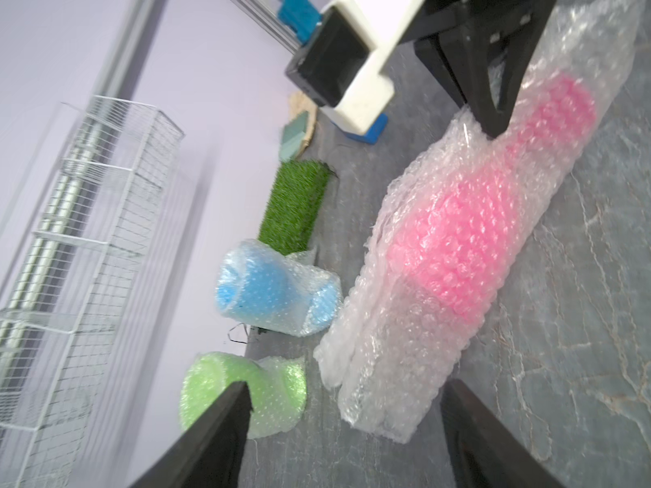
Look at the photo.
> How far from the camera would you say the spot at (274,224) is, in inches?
24.2 inches
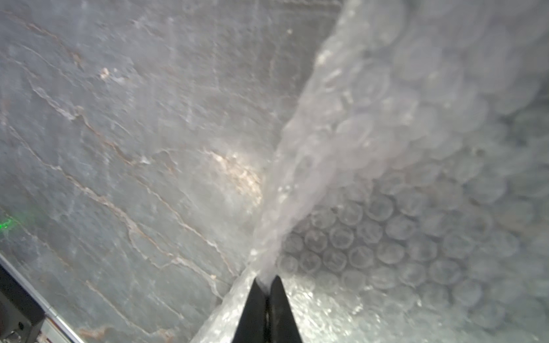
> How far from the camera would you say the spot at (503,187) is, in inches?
2.9 inches
